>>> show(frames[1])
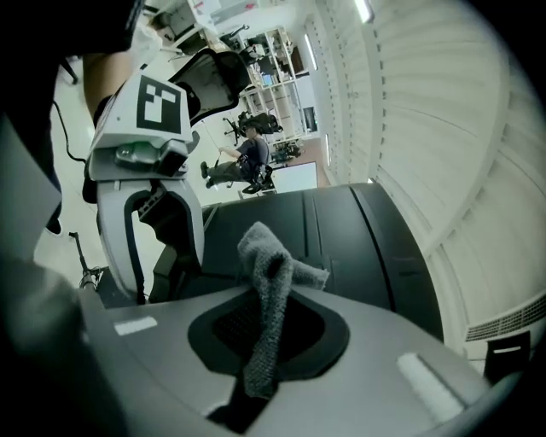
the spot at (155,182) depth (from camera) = 10.2 centimeters
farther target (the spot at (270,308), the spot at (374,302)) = the spot at (374,302)
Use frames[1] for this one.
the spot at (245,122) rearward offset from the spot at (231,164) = 63.6 centimeters
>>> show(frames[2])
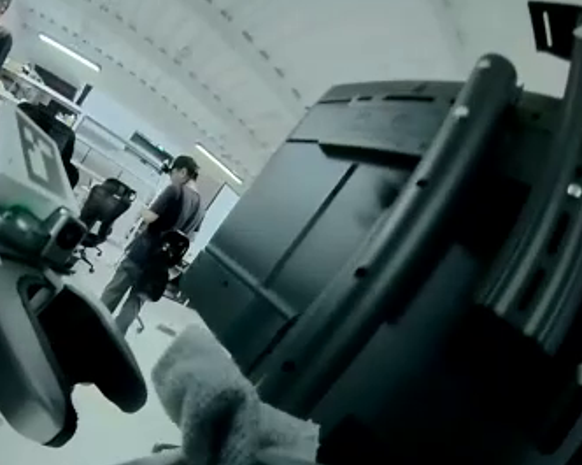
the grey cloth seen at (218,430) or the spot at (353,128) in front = the grey cloth seen at (218,430)
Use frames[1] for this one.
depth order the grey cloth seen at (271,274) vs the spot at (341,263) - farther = the spot at (341,263)
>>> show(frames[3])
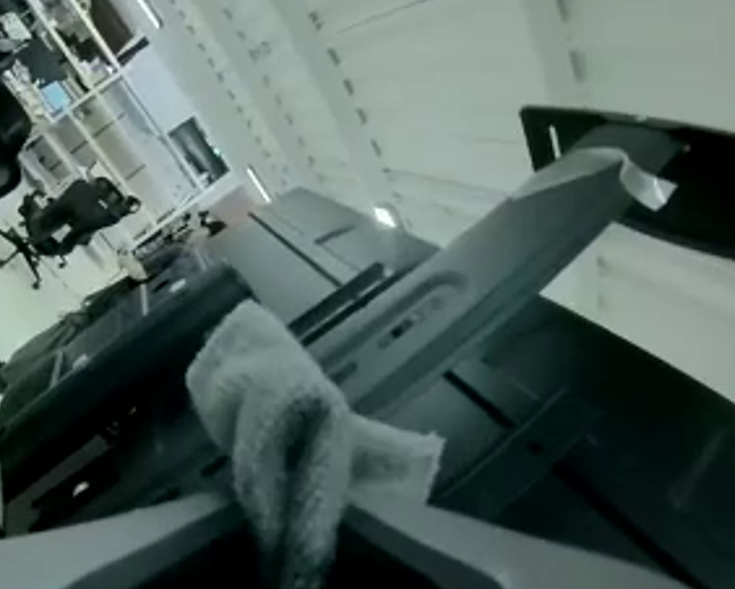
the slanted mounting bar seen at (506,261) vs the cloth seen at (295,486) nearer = the cloth
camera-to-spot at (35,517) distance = 26.7 centimeters
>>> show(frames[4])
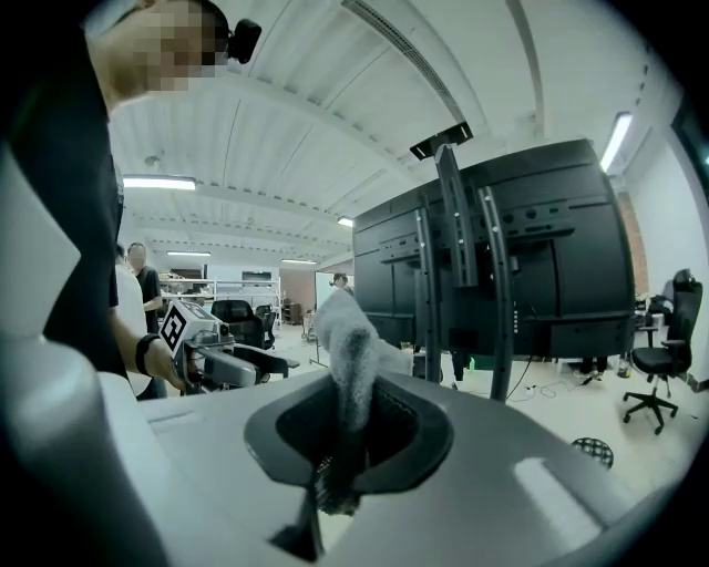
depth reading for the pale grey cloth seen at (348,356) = 8.2 centimeters
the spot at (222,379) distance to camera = 15.0 centimeters
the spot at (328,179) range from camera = 224.1 centimeters
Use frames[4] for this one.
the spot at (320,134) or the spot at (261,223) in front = the spot at (320,134)
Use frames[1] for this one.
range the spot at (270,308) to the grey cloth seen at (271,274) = 2.4 centimeters
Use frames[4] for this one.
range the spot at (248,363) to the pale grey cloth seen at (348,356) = 15.8 centimeters
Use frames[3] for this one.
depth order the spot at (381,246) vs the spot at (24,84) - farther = the spot at (24,84)
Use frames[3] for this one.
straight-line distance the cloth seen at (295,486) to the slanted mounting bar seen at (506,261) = 18.2 centimeters
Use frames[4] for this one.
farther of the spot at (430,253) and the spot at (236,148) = the spot at (236,148)
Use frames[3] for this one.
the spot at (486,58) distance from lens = 163.9 centimeters
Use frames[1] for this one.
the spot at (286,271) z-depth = 8.8 centimeters
